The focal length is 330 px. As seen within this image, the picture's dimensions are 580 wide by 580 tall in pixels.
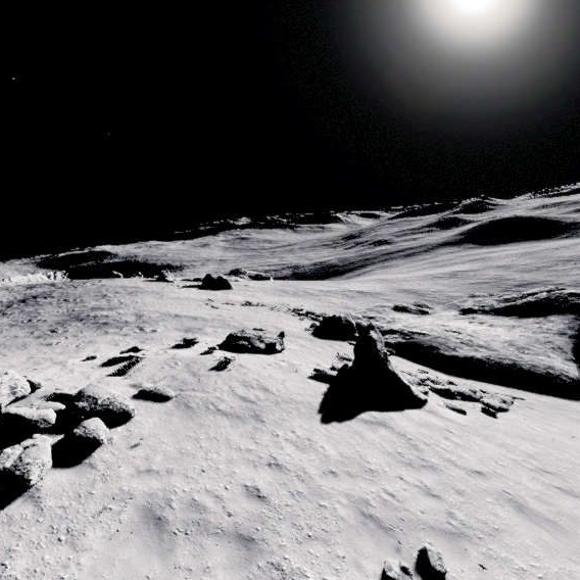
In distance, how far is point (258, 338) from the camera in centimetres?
1756

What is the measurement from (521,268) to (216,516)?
8296 centimetres

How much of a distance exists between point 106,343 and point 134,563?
1786cm

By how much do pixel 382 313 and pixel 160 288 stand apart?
33449 mm

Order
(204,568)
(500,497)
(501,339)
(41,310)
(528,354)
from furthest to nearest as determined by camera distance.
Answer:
(41,310) → (501,339) → (528,354) → (500,497) → (204,568)

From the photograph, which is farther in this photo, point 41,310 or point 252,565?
point 41,310

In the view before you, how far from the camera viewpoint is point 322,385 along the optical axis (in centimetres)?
1334

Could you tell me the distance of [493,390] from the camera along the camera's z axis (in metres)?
18.7

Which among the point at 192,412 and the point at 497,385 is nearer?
the point at 192,412

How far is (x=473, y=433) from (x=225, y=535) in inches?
377

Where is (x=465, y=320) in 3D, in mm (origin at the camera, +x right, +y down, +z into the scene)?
(18896, 3376, 34644)

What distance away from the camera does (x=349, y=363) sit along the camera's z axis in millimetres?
17502

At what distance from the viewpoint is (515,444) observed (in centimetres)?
1119

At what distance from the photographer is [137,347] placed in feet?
47.8

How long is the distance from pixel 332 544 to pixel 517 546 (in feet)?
13.2

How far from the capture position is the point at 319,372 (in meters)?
14.2

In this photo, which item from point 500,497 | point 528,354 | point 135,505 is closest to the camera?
point 135,505

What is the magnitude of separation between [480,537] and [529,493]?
2.70m

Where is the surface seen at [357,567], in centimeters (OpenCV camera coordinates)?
(123, 501, 575)

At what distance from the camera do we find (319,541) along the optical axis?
20.2ft

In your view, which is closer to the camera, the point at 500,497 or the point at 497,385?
the point at 500,497

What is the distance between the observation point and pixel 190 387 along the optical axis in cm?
1158

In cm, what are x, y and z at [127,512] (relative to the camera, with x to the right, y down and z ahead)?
(-309, 425, 622)
